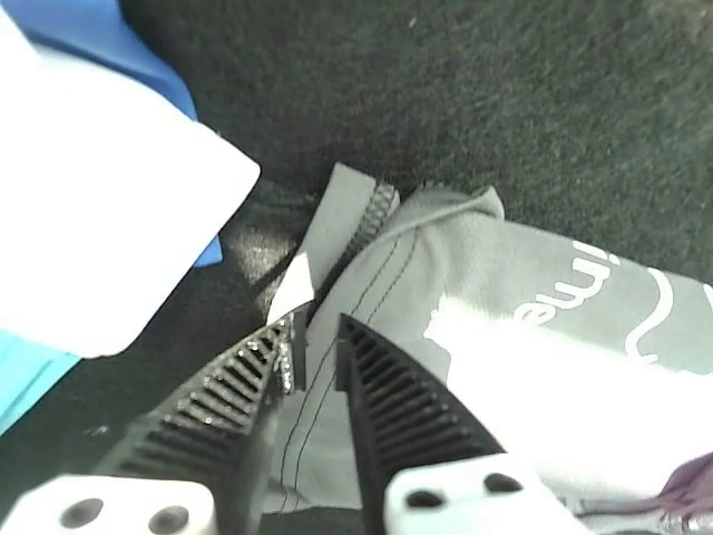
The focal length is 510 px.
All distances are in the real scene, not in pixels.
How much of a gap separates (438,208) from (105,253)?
80 millimetres

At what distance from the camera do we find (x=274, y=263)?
146 millimetres

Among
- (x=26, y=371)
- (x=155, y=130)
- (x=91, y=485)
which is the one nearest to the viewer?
(x=91, y=485)

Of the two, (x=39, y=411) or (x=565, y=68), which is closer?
(x=565, y=68)

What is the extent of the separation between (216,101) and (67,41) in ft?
0.111

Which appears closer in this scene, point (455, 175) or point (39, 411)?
point (455, 175)

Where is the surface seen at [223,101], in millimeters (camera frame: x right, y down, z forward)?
(-29, -37, 119)

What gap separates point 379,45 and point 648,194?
8.4 centimetres

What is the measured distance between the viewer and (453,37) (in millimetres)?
112

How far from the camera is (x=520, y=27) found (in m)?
0.111

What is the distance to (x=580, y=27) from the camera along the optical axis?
11.2 cm

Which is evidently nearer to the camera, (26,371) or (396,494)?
(396,494)

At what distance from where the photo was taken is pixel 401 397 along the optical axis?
99 millimetres

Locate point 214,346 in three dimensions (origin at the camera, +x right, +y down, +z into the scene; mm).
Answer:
(-43, 28, 166)

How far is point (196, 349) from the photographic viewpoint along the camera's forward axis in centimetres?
16.8

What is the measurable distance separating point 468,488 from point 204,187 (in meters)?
0.081

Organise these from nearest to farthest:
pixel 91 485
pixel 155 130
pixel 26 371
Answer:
pixel 91 485, pixel 155 130, pixel 26 371

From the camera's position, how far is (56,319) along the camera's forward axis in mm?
116

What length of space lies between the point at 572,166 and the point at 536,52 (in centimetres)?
3.2

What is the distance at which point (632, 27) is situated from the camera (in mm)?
112

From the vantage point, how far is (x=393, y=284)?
0.447 ft

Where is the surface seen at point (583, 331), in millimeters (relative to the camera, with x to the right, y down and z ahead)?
(69, 21, 147)

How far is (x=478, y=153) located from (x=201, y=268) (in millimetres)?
84
